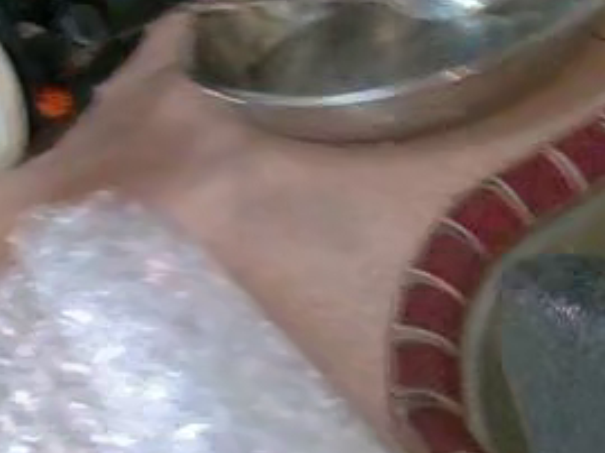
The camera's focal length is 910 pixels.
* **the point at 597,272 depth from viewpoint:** 0.091 m
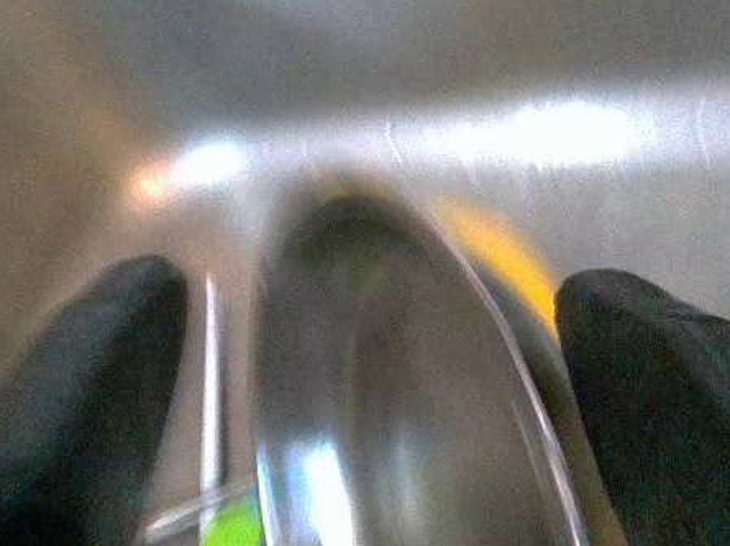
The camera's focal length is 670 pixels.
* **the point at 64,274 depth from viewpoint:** 0.309 m
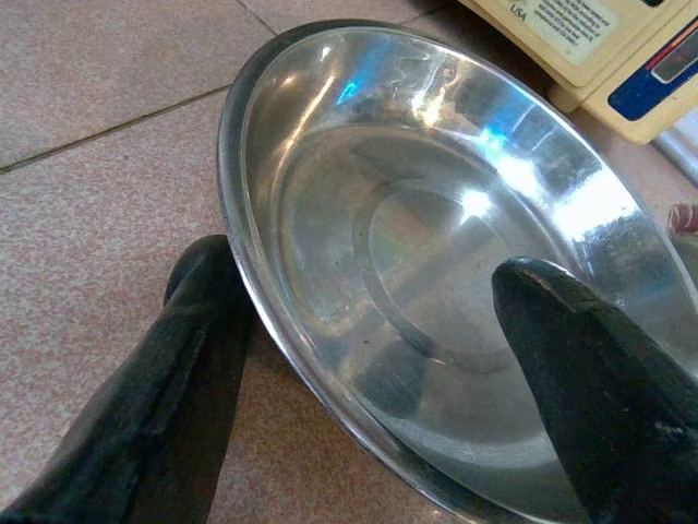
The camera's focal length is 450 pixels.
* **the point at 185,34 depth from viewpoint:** 0.152 m
